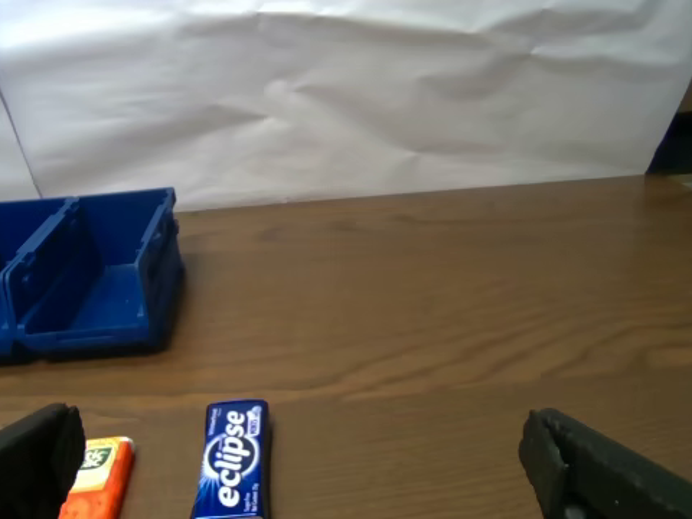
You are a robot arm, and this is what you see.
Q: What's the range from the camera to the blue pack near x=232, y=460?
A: 0.247 m
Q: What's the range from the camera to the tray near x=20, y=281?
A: 0.332 m
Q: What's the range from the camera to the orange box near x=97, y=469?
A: 0.251 m
